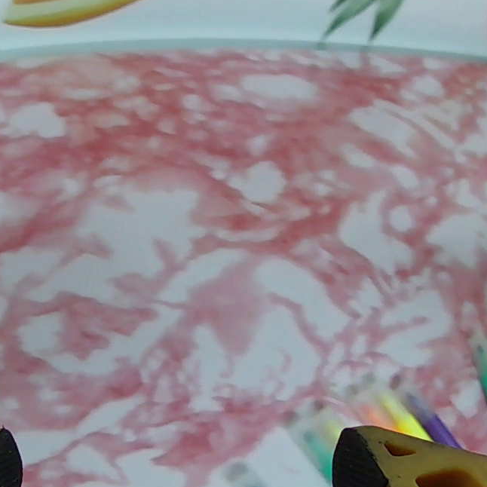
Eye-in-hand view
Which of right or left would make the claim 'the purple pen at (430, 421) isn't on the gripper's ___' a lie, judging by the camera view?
Right
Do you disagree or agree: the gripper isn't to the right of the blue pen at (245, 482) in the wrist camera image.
Agree
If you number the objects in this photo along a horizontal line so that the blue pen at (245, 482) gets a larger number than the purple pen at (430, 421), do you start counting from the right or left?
Right
